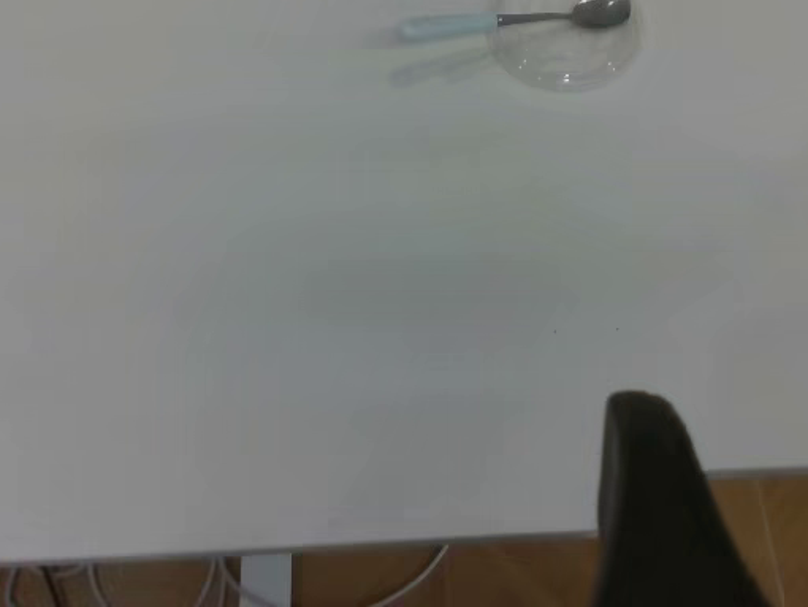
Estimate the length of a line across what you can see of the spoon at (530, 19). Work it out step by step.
True size ≈ 13.2 cm
Endpoints: (404, 39), (631, 4)
Size in the image = √((631 - 404)² + (39 - 4)²) = 230 px
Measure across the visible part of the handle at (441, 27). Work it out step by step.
True size ≈ 5.6 cm
Endpoints: (399, 30), (496, 24)
Size in the image = √((496 - 399)² + (30 - 24)²) = 97 px
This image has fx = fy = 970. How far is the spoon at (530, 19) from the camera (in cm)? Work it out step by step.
Distance = focal length × true size / size in the image = 970 × 13.2 / 230 = 55.7 cm
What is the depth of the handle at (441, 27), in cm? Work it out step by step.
Distance = focal length × true size / size in the image = 970 × 5.6 / 97 = 56.0 cm
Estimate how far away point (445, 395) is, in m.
0.471
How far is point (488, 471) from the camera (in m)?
0.456
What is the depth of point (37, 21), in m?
0.563
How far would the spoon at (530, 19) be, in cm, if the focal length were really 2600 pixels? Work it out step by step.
Distance = focal length × true size / size in the image = 2600 × 13.2 / 230 = 149.2 cm
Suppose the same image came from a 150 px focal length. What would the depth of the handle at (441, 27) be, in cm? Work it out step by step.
Distance = focal length × true size / size in the image = 150 × 5.6 / 97 = 8.7 cm
